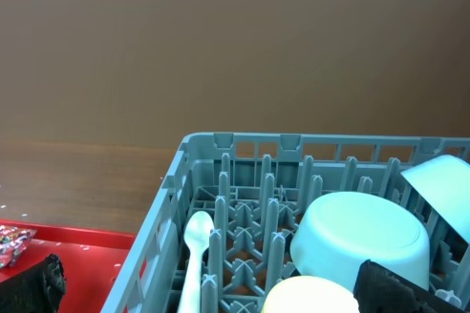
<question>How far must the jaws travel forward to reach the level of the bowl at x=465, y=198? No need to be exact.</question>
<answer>17 centimeters.</answer>
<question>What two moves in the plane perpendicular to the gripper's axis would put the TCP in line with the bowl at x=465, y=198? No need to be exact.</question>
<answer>23 centimeters to the right / 7 centimeters down.</answer>
